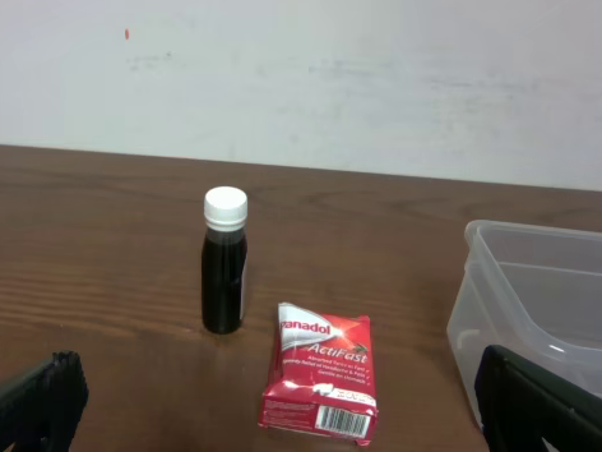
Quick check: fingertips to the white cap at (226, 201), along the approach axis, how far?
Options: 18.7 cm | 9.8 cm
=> 18.7 cm
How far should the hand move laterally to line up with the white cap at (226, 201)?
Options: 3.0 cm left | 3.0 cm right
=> 3.0 cm left
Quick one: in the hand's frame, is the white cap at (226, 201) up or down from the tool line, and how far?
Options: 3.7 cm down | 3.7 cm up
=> 3.7 cm down
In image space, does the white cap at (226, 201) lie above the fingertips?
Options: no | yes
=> yes
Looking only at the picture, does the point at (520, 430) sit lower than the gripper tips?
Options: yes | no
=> yes
